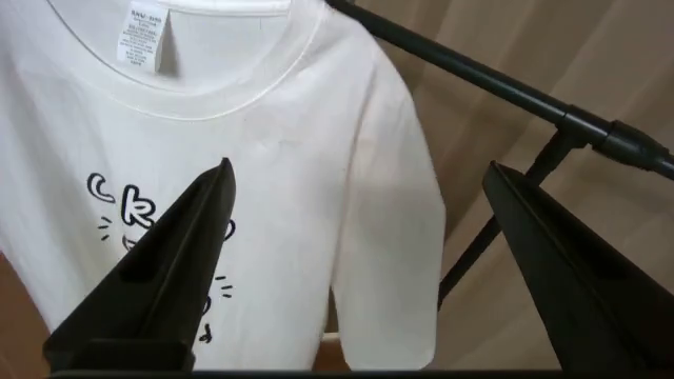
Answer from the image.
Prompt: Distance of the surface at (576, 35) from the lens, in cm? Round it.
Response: 50

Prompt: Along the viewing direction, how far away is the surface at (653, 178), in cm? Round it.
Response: 53

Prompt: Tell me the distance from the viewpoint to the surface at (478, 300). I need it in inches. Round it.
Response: 35

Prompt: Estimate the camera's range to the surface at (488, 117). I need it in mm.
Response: 652

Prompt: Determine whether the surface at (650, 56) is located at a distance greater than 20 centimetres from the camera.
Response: Yep

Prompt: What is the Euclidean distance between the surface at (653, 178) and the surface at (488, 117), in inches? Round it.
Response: 11

